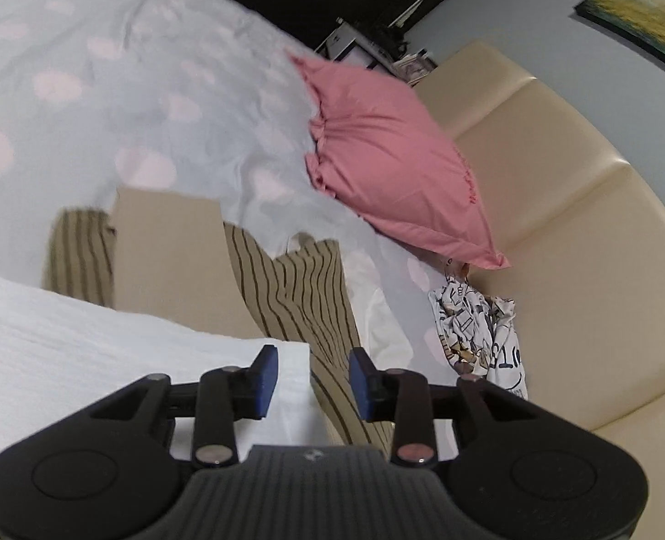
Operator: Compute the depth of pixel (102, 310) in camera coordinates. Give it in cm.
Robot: 17.3 cm
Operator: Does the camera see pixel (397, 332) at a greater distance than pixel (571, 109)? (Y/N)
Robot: N
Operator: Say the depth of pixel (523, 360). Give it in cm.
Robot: 60.0 cm
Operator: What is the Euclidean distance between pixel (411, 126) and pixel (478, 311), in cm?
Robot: 38.8 cm
